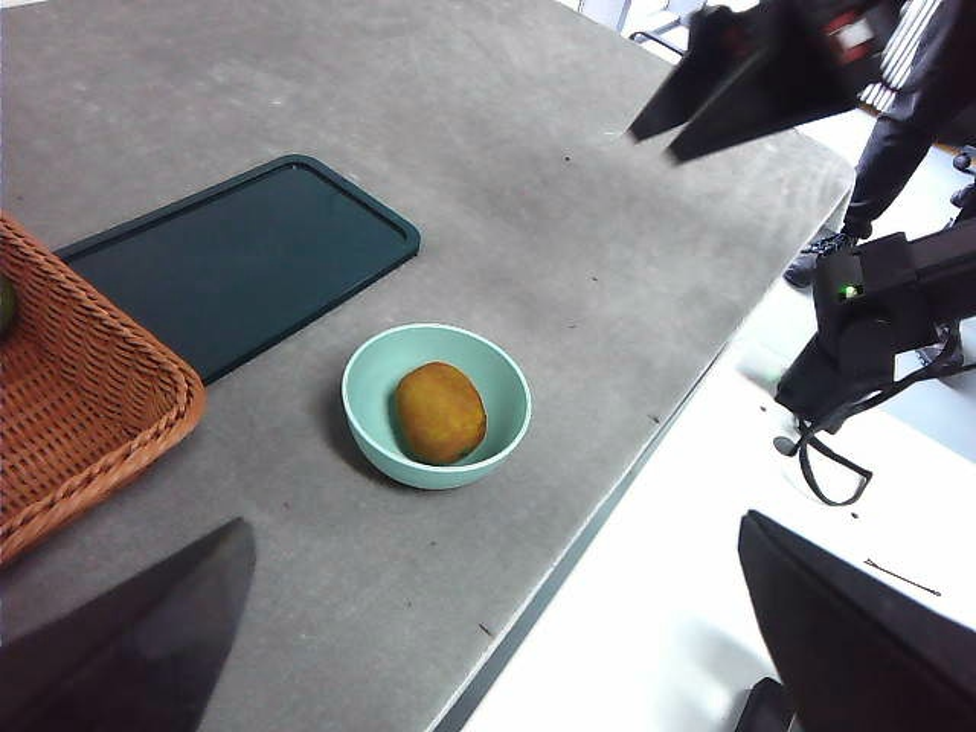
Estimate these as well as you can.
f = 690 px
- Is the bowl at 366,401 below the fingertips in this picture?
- No.
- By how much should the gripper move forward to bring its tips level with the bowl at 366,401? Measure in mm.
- About 321 millimeters along the axis.
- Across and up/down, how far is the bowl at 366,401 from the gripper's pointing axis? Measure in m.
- Go 0.090 meters left and 0.113 meters down.
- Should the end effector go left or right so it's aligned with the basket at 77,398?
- Easy: left.
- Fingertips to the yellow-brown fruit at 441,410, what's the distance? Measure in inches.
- That's about 12.7 inches.
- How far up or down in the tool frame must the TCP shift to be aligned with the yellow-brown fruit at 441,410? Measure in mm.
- It's 111 millimeters down.
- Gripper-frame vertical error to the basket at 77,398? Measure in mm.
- Move the gripper 97 millimeters down.
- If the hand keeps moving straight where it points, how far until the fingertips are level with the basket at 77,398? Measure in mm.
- That'd be 288 millimeters.
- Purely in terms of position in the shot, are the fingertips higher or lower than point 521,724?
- In the shot, the fingertips appear higher than point 521,724.
